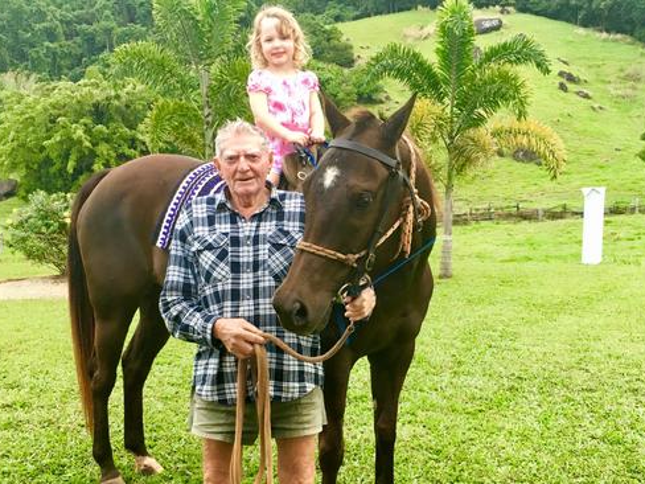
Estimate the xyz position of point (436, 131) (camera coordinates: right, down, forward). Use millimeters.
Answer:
(2361, -2278, 12034)

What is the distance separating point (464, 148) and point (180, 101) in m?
5.99

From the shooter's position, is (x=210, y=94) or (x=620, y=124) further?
(x=620, y=124)

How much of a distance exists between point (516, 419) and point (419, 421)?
0.79 metres

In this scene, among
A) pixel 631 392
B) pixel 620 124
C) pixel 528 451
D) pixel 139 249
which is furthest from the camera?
pixel 620 124

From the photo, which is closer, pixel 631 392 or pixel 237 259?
pixel 237 259

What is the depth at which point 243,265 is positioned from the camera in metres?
2.16

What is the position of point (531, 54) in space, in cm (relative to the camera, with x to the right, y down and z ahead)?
(416, -372, 1155)

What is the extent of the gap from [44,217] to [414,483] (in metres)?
11.1

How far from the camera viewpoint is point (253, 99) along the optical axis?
329 centimetres

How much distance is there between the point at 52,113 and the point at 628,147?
3621 cm

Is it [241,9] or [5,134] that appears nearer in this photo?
[241,9]

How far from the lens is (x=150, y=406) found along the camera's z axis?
17.1 feet

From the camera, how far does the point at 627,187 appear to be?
3279cm

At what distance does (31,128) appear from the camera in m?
27.4

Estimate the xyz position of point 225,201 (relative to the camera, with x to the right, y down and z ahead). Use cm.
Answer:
(-37, -15, 224)

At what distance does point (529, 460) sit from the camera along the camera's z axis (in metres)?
4.04

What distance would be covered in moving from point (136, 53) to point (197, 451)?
9710 millimetres

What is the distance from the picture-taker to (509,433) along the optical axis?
14.8 ft

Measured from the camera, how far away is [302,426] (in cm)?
226

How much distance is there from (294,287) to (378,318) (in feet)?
2.96

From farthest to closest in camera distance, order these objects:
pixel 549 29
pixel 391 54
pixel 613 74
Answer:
pixel 549 29
pixel 613 74
pixel 391 54

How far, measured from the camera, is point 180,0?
11491 millimetres
